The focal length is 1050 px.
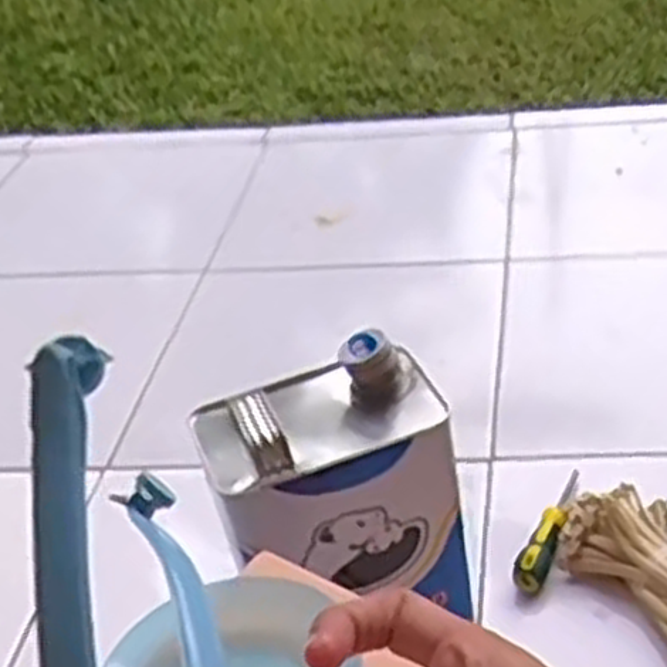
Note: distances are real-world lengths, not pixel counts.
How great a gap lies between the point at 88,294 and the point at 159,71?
1.24m

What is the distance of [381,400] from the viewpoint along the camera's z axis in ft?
2.44

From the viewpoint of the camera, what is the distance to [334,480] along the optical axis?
697mm

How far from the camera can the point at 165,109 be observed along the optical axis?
7.823ft

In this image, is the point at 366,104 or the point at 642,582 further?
the point at 366,104

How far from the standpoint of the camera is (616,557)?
819mm

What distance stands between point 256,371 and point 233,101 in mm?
1055

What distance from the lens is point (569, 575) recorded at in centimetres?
84.3

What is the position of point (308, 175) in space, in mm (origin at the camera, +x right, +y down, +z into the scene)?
(-32, -233, 1653)

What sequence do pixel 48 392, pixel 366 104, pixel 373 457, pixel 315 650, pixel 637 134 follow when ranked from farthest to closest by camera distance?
pixel 366 104 > pixel 637 134 > pixel 373 457 > pixel 315 650 > pixel 48 392

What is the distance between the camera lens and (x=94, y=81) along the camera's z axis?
248.8 cm

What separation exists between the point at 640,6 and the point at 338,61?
74.7 centimetres

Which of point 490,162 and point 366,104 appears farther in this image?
point 366,104

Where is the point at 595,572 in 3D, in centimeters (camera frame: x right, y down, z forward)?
(21.3, 19.5, 82.7)

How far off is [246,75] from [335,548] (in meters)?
1.89

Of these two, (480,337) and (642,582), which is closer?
(642,582)

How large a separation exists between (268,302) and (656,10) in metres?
1.57

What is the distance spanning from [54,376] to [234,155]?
151.5cm

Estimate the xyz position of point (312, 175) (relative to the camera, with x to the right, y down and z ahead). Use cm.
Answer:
(-2.6, -23.6, 166.9)

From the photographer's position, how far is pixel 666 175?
1.55m

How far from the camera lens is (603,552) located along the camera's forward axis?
826 mm

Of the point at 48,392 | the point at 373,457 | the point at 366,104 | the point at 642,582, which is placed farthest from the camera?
the point at 366,104

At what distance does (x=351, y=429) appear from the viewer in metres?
0.73
